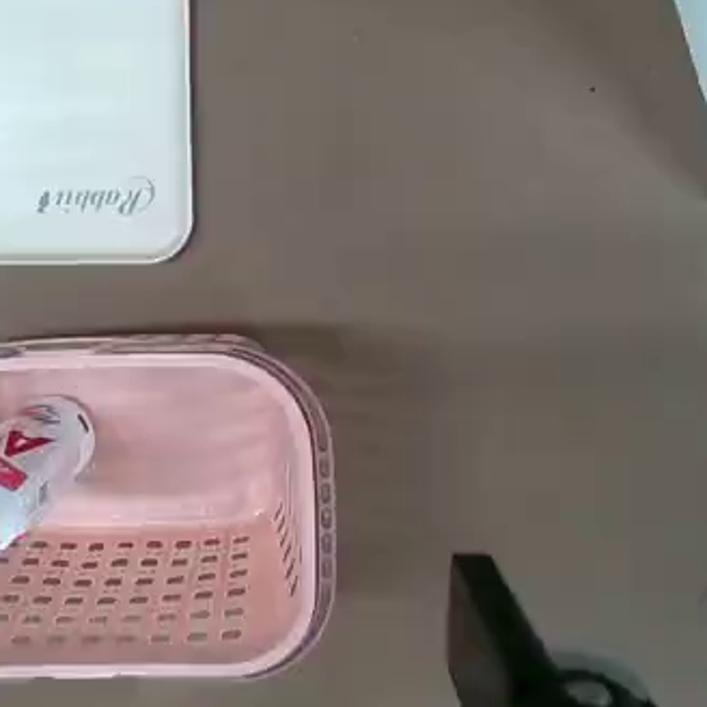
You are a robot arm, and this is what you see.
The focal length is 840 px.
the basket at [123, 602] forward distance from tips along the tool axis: 37.7 cm
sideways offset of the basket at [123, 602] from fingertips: Left 8.5 cm
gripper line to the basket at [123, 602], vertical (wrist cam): Down 20.5 cm
